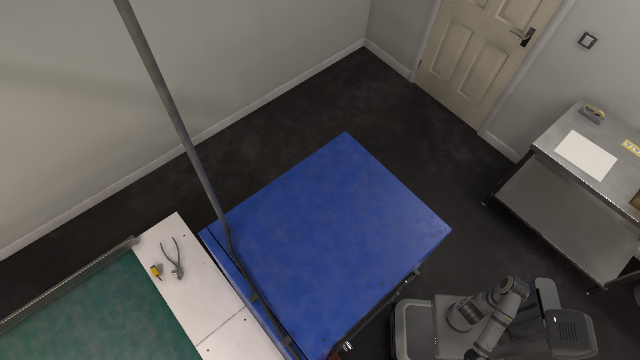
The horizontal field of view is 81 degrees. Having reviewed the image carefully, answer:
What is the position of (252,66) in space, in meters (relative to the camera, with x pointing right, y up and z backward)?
(-0.552, 0.928, -3.045)

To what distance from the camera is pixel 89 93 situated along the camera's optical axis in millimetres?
2257

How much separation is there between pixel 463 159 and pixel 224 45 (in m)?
2.176

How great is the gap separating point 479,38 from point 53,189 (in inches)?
129.19

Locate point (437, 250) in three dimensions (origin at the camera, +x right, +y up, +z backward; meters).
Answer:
(0.893, -0.536, -2.831)

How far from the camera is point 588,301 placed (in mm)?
2681

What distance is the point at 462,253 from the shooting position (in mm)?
2826

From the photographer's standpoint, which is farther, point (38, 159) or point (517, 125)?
point (517, 125)

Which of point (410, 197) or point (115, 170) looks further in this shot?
point (115, 170)

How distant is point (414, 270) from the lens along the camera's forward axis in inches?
72.30

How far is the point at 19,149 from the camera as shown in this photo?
2204 mm

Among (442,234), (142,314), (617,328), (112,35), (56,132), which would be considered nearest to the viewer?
(442,234)

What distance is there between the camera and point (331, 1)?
3145mm

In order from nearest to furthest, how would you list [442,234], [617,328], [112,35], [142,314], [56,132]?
[442,234]
[142,314]
[112,35]
[56,132]
[617,328]

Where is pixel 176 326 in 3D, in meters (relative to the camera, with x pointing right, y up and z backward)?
(-0.672, -0.686, -1.744)

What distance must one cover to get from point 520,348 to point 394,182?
0.816m

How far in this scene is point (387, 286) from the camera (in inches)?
57.60

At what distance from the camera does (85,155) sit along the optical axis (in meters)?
2.547

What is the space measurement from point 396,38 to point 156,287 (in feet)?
9.688

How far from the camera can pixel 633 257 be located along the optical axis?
2.862 metres

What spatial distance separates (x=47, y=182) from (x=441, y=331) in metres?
2.604

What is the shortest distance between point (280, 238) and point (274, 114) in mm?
2079
